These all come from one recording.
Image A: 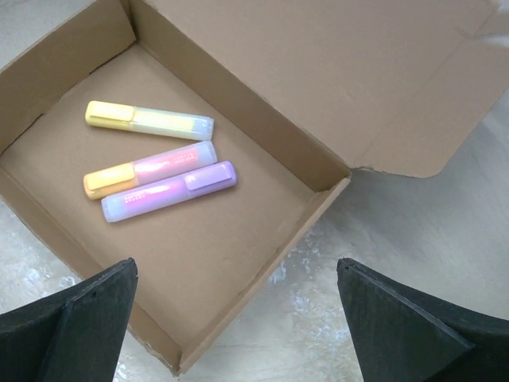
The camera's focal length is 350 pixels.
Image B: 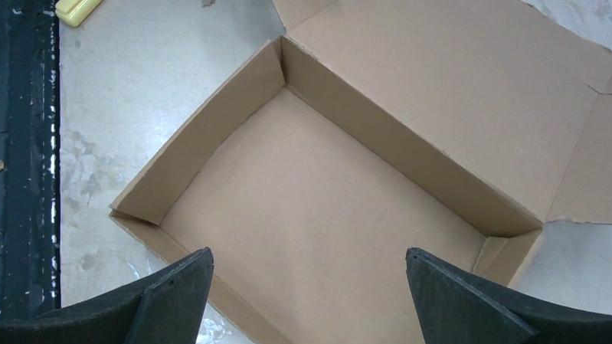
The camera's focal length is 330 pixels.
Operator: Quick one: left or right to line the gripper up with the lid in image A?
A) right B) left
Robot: A
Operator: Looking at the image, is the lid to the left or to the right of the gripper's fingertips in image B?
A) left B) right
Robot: B
